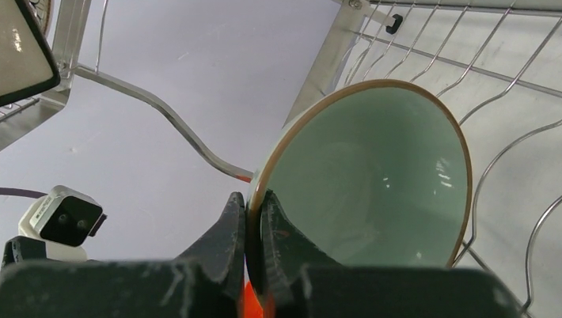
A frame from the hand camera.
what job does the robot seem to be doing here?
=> handling a dish at a rack
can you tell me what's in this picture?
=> a dark gripper is at a pale green dish with a brown rim, next to a metal wire rack, with a plain light surface behind.
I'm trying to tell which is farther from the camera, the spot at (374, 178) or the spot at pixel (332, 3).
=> spot at pixel (332, 3)
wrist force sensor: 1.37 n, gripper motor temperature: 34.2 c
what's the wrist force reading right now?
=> the wrist force sensor reads 1.37 n.
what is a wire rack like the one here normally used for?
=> it's normally used to hold dishes upright while they drain and dry.
